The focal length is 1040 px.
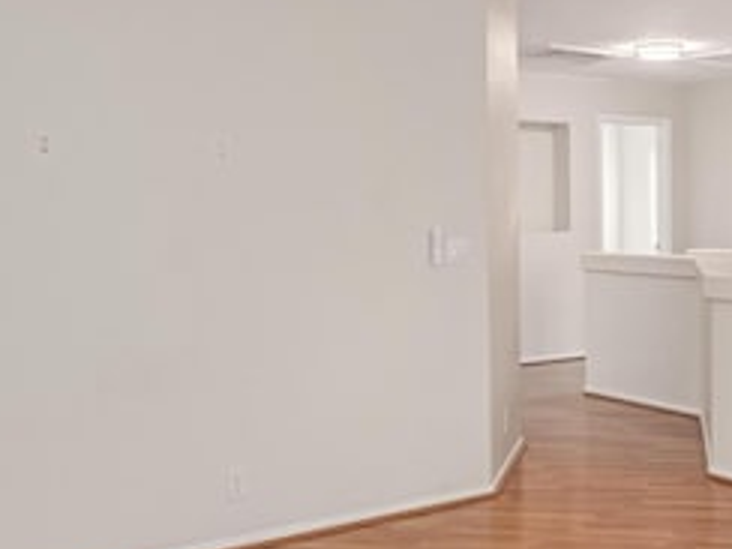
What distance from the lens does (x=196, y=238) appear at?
13.4 ft

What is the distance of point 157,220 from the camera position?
4017 millimetres

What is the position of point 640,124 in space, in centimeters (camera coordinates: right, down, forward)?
(257, -141, 947)

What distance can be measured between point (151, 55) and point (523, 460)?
290cm

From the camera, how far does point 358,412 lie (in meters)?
4.50

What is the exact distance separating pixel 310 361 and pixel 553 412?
9.41 feet

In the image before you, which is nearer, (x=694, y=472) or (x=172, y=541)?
(x=172, y=541)

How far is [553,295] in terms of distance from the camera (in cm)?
899

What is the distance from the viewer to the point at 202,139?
4086 mm

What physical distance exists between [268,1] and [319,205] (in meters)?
0.84

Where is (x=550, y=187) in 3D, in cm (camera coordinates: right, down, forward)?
(163, -77, 901)

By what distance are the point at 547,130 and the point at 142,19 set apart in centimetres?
559

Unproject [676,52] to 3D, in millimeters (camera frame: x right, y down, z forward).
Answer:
(2256, -1613, 7284)

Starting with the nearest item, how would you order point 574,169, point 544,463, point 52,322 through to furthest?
point 52,322, point 544,463, point 574,169

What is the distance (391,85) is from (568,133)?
473 cm

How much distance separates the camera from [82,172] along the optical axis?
12.7 feet

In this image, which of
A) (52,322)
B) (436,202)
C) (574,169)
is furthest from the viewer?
(574,169)

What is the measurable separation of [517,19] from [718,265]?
194 centimetres

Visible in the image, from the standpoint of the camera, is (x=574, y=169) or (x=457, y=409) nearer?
(x=457, y=409)

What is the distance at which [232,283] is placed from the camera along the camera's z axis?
419 centimetres

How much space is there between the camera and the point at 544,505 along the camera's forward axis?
470 centimetres

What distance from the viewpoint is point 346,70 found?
4.38 meters

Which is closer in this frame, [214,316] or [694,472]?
[214,316]
